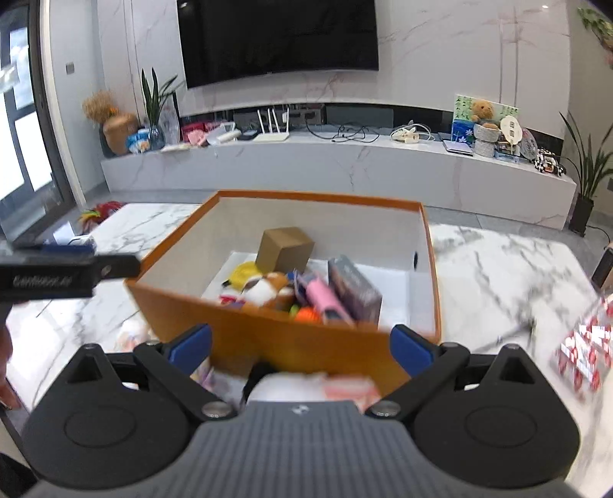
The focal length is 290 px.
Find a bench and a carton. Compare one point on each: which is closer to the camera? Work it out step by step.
Bench: at (498, 268), depth: about 41.1 cm
Carton: at (285, 249), depth: about 37.2 cm
Compare the depths: 37.2 < 41.1
Answer: carton
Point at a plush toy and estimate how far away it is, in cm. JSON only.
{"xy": [267, 289], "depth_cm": 32.2}
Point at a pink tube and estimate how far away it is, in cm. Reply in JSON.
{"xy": [326, 299], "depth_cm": 29.2}
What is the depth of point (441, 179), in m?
1.329
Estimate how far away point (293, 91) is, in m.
1.515
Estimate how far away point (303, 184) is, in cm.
159.8
